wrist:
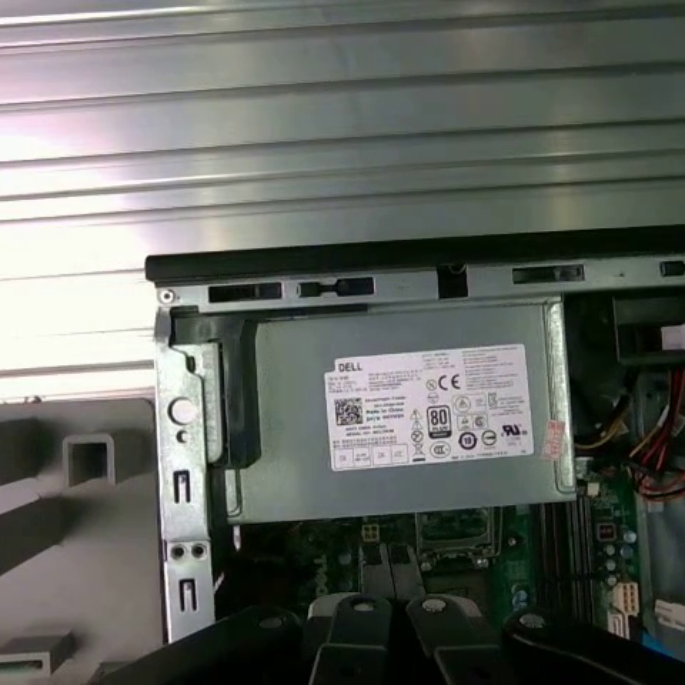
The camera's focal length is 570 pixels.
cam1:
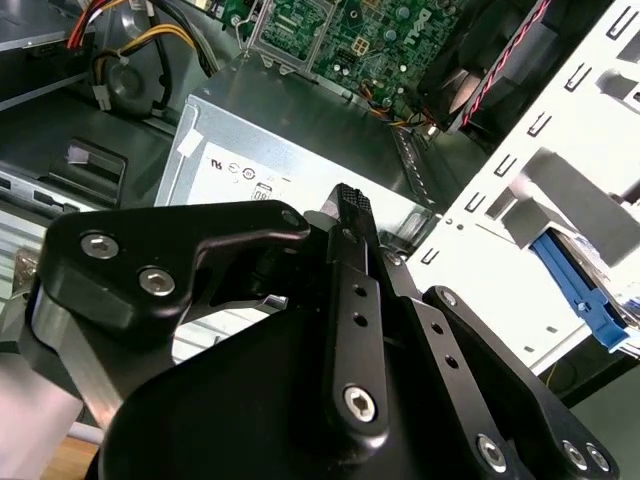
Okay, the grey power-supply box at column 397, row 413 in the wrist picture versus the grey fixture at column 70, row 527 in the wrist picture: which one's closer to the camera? the grey power-supply box
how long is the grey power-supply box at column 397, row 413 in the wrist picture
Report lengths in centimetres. ~11.7 centimeters
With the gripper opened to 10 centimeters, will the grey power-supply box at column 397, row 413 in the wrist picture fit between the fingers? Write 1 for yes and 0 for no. 1
